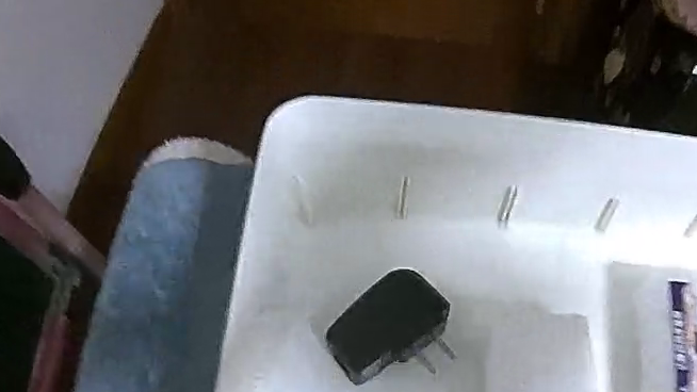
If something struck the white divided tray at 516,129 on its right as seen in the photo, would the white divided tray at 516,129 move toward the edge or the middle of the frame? the middle
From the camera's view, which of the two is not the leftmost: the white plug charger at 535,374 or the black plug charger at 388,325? the white plug charger
